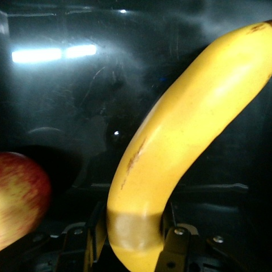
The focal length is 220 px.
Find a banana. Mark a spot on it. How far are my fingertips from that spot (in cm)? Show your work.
Where the fingertips would meet: pixel (134, 221), depth: about 16.4 cm
Banana: pixel (191, 130), depth: about 11.1 cm
Forward = object depth - fingertip depth = 11.1 - 16.4 = -5.3 cm
Right of the fingertips: about 3.2 cm
Down from the fingertips: about -6.6 cm
Distance = sqrt(forward^2 + right^2 + down^2) = sqrt((-5.3)^2 + 3.2^2 + (-6.6)^2) = 9.0 cm
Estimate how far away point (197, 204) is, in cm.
18.6
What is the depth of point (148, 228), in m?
0.132
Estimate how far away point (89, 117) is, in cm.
17.3
